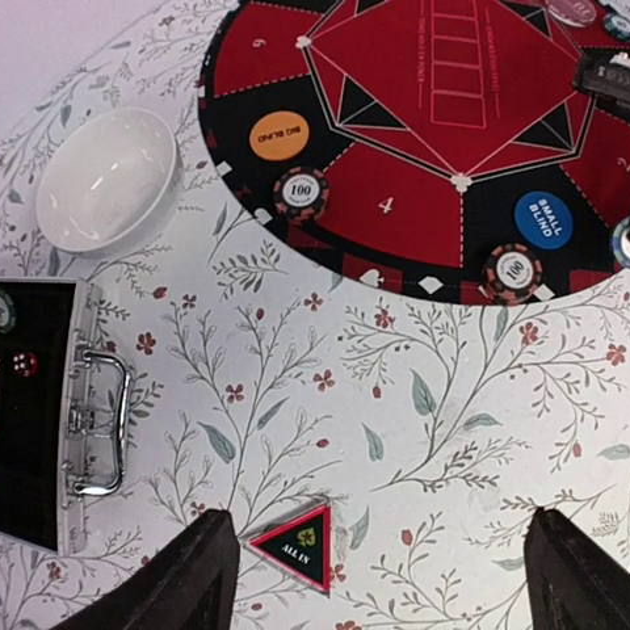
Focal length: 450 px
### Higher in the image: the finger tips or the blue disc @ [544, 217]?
The blue disc @ [544, 217]

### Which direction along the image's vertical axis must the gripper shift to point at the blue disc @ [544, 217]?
Up

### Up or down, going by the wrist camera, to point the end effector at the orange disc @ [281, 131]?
Up

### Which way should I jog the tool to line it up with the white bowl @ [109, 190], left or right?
Left

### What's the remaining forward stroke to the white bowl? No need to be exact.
24 cm

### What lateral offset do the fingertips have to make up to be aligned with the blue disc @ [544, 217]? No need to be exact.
12 cm to the right

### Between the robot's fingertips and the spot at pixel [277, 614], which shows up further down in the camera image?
The spot at pixel [277, 614]

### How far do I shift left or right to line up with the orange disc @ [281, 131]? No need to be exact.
8 cm to the left

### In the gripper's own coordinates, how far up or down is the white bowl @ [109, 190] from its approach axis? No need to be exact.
4 cm up

